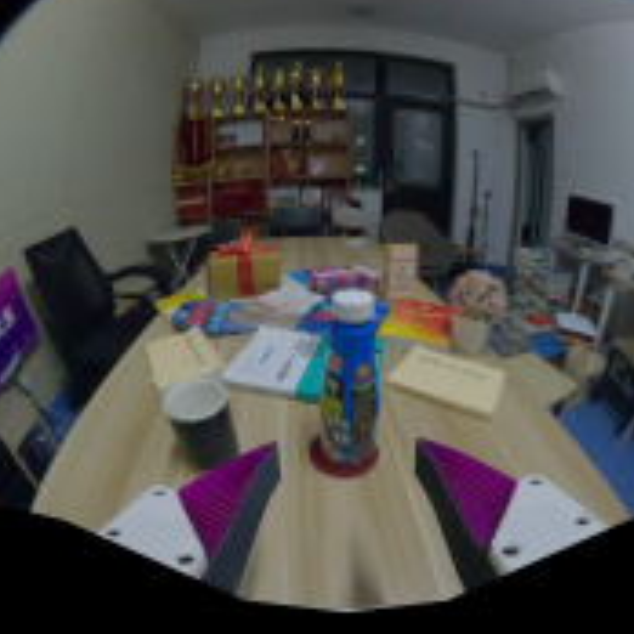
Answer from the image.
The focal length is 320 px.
**Q: distance between the point at (413, 67) and the point at (205, 100)? I need it in centimetres. No need to be exact.**
242 centimeters.

**Can the camera see the yellow sheet right now?**
Yes.

**From where this photo was taken, how far away is the round dark red coaster? I need it in centimetres. No need to be exact.**
35 centimeters.

